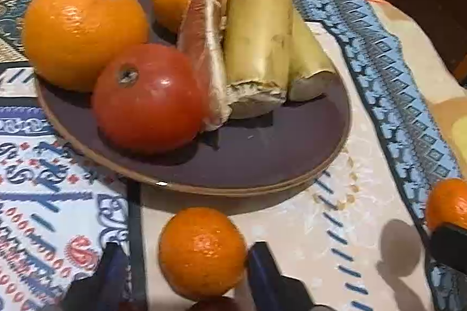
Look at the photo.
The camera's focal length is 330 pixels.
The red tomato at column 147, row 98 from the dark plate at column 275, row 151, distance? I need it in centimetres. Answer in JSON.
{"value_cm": 8.0}

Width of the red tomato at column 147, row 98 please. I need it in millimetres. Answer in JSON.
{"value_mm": 43}

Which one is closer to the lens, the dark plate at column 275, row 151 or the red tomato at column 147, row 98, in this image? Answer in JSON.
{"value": "red tomato"}

